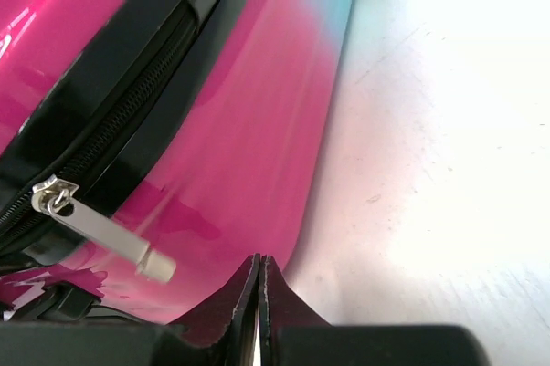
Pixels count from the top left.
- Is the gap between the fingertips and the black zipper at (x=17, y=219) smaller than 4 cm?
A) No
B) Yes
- A
